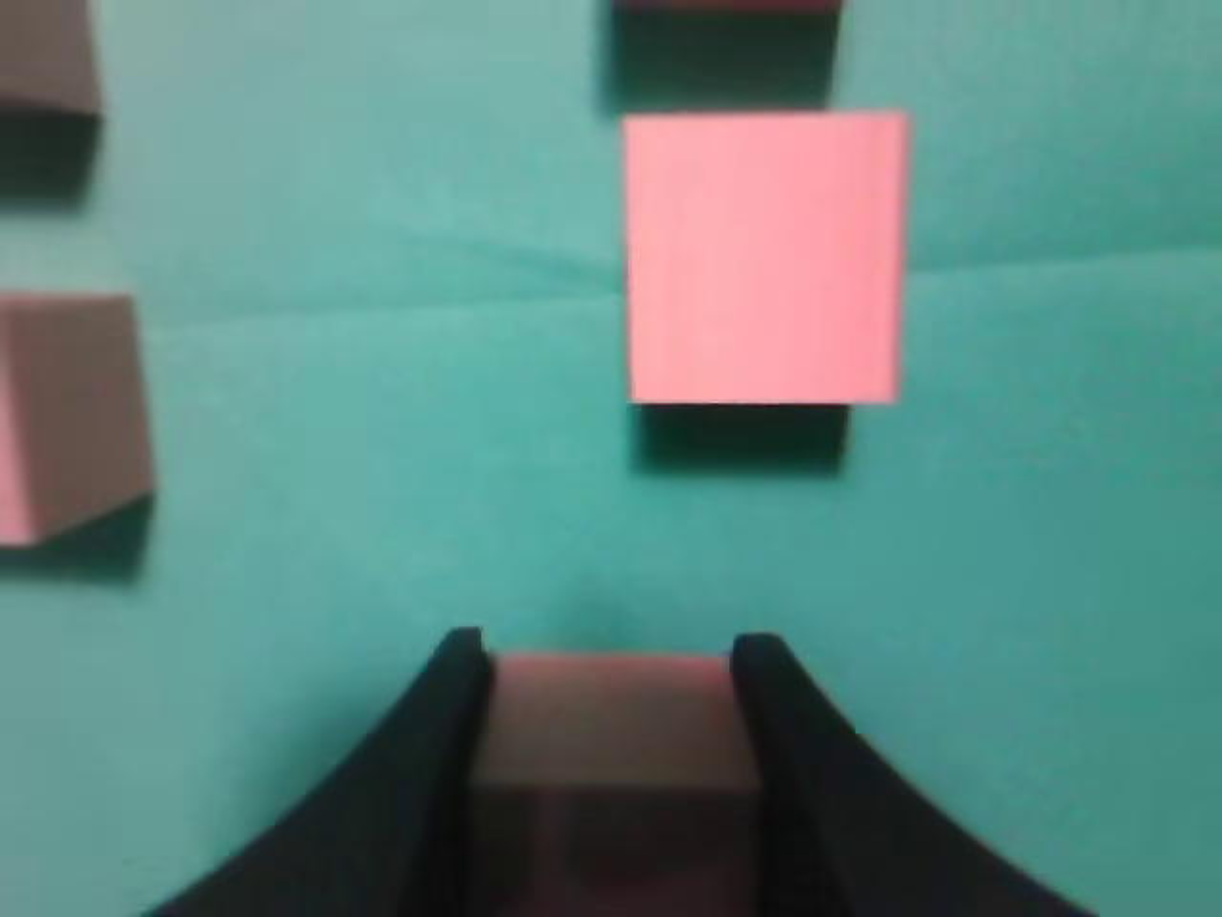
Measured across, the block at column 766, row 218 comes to 3.1 centimeters.
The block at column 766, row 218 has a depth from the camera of 10.7 centimeters.
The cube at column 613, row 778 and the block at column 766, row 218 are 6.3 centimeters apart.
